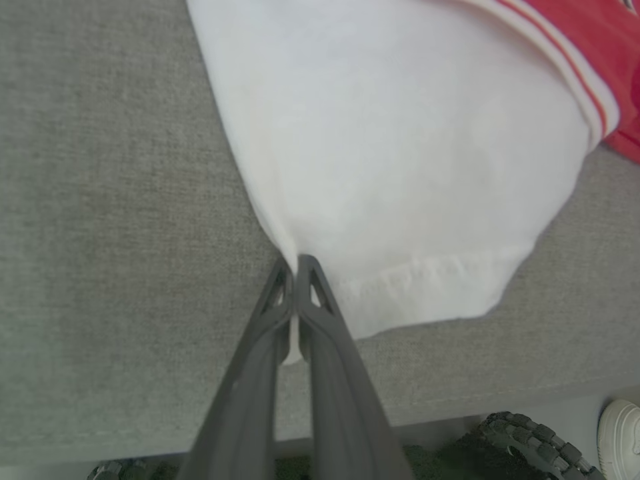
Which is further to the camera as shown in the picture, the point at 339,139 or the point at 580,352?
the point at 580,352

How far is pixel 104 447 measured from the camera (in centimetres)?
9.0

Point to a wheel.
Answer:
(533, 447)

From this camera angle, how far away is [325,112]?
9.5cm

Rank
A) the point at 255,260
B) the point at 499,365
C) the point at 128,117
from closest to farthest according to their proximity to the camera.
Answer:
the point at 128,117 < the point at 255,260 < the point at 499,365

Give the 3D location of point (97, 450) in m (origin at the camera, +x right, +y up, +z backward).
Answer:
(-0.066, -0.062, -0.090)

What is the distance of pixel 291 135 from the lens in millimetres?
93

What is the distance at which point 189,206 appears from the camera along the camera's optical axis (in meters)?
0.084

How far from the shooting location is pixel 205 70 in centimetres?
7.9

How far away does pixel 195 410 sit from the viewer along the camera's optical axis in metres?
0.097

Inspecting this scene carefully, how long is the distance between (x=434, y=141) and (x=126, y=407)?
123 mm

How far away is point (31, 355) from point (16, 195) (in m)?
0.042

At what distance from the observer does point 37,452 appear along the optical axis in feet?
0.274

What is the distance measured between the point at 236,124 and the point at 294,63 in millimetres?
25

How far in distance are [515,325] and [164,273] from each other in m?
0.132

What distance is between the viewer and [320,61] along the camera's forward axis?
0.091 metres

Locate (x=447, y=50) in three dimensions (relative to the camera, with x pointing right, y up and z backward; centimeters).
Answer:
(4.0, 6.0, -10.3)

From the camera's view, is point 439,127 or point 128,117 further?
point 439,127
